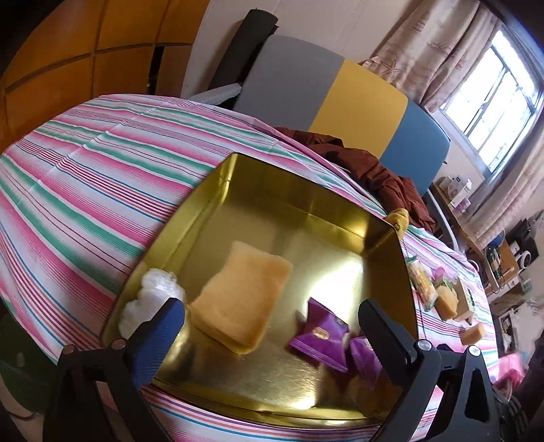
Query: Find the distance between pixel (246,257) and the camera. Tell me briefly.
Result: Roughly 16.2 cm.
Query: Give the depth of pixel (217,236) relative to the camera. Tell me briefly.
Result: 22.9 cm, roughly.
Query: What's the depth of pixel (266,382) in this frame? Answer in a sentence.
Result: The camera is 15.1 cm from pixel (266,382).
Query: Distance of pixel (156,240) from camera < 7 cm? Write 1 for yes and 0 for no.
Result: 0
